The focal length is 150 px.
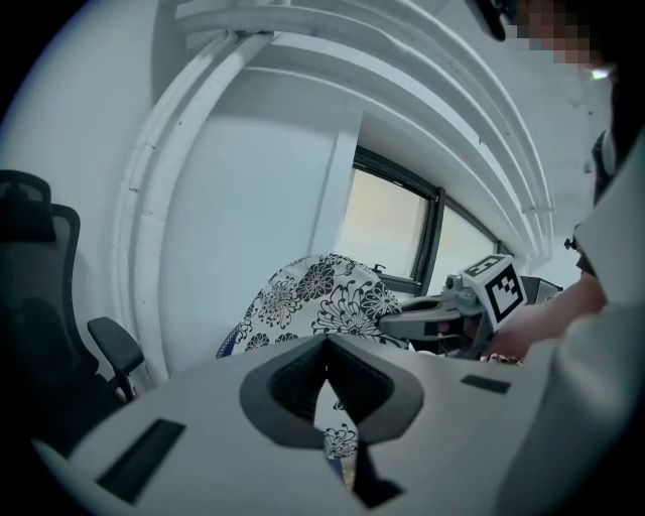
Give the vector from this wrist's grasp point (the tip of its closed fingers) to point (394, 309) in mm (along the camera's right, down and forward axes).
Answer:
(91, 18, 82)

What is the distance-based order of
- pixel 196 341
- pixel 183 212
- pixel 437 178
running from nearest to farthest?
pixel 183 212, pixel 196 341, pixel 437 178

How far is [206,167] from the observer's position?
0.52m

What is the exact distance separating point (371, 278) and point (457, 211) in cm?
171.5

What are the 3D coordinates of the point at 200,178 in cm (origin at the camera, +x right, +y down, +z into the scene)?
(-53.7, -34.9, 51.5)

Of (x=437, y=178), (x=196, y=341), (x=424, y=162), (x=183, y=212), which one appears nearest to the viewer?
(x=183, y=212)

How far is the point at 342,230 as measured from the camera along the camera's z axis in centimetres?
103.9

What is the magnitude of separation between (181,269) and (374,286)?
30.50 inches

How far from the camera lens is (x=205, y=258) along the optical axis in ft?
1.83

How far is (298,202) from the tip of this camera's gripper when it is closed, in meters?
0.60

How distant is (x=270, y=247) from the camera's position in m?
0.61

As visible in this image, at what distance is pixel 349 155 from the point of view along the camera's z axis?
63.0 centimetres

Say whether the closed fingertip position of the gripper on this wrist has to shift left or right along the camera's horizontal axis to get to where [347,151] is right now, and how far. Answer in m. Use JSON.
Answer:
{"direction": "right", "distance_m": 0.107}

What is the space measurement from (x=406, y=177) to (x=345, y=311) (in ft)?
3.96

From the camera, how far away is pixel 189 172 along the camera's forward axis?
1.637 feet

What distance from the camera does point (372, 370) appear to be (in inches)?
2.39

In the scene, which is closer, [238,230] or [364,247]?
[238,230]

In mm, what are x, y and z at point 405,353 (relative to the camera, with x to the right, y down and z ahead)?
(45, 52, 69)

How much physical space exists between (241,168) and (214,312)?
651mm

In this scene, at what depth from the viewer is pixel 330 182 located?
24.66 inches

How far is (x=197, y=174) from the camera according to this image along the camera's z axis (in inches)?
20.04

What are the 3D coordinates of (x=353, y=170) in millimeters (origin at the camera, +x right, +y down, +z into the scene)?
(218, -626, 990)

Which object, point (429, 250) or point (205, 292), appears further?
point (429, 250)

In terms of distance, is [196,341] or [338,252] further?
[338,252]

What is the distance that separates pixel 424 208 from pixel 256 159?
1323 mm

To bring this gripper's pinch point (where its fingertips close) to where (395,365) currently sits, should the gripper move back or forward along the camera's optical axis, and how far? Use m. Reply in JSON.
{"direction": "back", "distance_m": 0.051}

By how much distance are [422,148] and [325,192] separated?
0.77m
